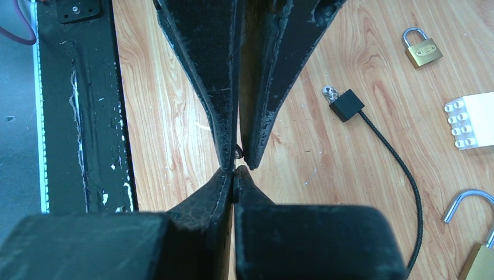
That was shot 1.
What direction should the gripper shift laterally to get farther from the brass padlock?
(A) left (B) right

(A) left

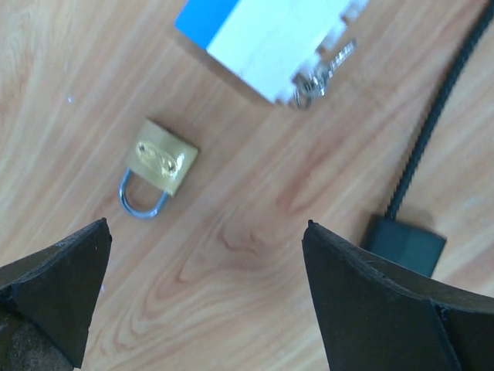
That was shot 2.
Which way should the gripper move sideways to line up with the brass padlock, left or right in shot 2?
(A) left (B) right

(A) left

